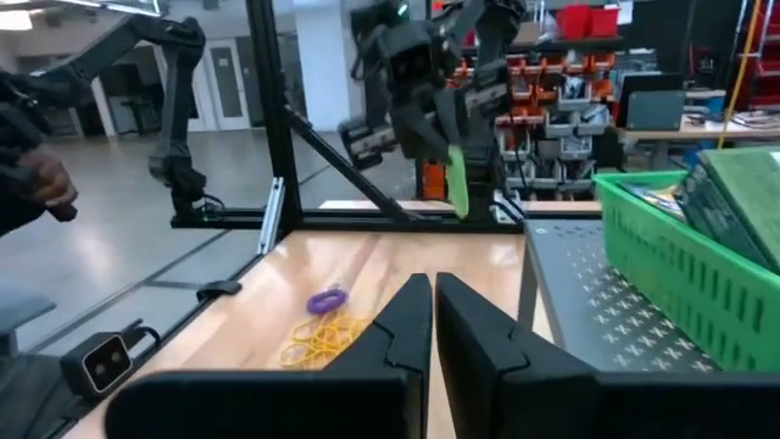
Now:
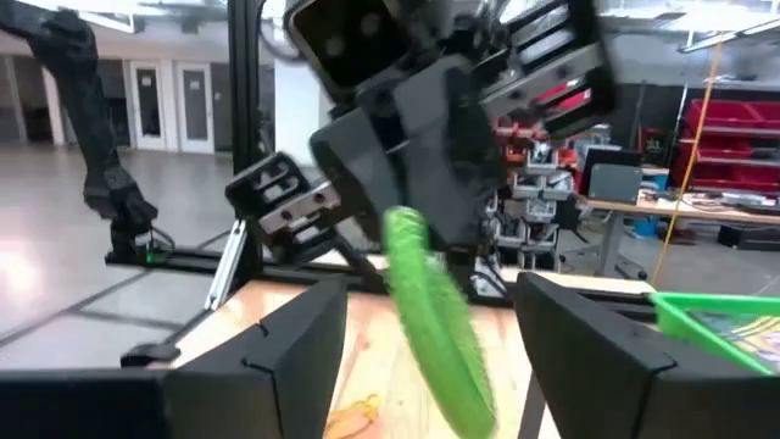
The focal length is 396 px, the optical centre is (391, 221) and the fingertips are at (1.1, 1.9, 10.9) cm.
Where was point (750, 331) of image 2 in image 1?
[663, 191]
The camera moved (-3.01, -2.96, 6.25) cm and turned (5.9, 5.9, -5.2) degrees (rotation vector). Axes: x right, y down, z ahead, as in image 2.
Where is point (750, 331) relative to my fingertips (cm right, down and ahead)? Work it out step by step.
Match in image 1: (663, 191)
Lens distortion: small
With the camera's turn undone = (663, 191) rotated by (-5.9, -5.9, 5.2) degrees = (607, 254)
Disparity in x = 607 - 750 = -143 px
Pixels from centre = 607 - 391 = 216 px
Depth = (focal length * move right - pixels from centre * move ahead) / disparity = (396 * (-3.01) - 216 * 6.25) / (-143) = (-1191.96 - 1350) / (-143) = -2541.96 / (-143) = 17.8 cm
Right of the camera ~ 16.3 cm
Down from the camera ~ 5.0 cm
From the fingertips = (right, down, depth) - fingertips = (16.3, 5.0, 17.8) - (1.1, 1.9, 10.9) = (15.2, 3.1, 6.9) cm
Would the fingertips close on that exact spot? no
